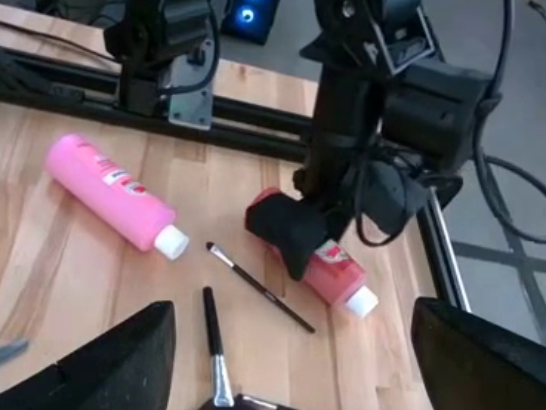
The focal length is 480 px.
The arm's lateral step to align the jaws with the pink squeeze bottle at (x=116, y=196) is fifteen centimetres to the left.
From the hand's current position, the white cap at (x=170, y=242) is to the left.
The forward offset of the white cap at (x=170, y=242) from the gripper's fingertips along the gripper's pointing direction is thirty-three centimetres.
Looking down the gripper's axis, the fingertips are behind the pink squeeze bottle at (x=116, y=196) by thirty-five centimetres.
